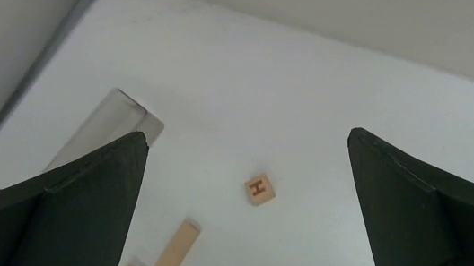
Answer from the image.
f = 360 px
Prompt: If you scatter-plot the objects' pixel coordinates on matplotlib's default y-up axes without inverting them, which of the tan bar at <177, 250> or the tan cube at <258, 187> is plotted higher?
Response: the tan bar

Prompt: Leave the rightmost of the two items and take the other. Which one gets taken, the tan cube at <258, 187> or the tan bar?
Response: the tan bar

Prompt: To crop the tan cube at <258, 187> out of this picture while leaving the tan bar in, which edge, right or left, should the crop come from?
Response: right

